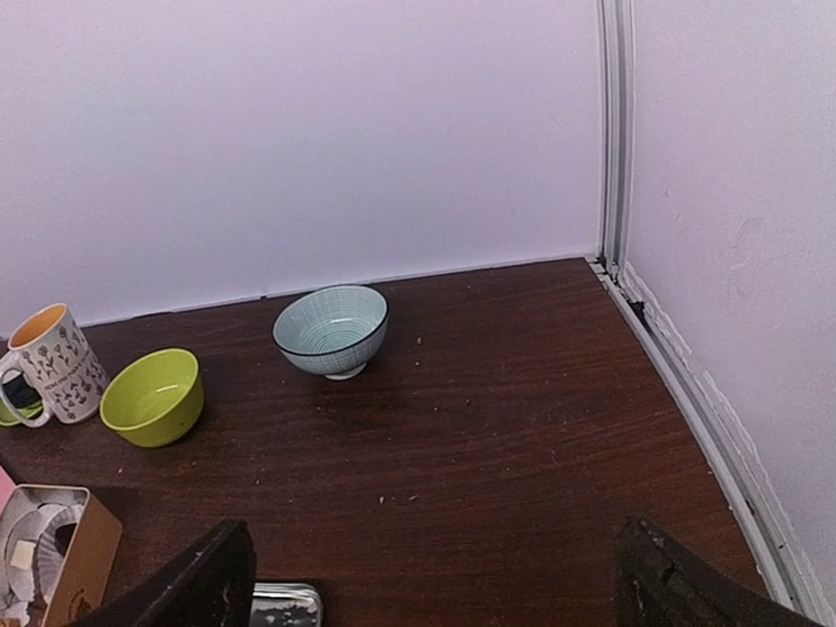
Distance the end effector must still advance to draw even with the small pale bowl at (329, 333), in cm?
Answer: 33.4 cm.
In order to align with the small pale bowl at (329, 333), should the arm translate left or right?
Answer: Left!
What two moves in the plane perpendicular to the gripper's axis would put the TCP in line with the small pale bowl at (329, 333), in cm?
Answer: 9.9 cm to the left, 11.2 cm down.
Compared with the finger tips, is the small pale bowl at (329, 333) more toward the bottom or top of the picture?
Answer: Top.
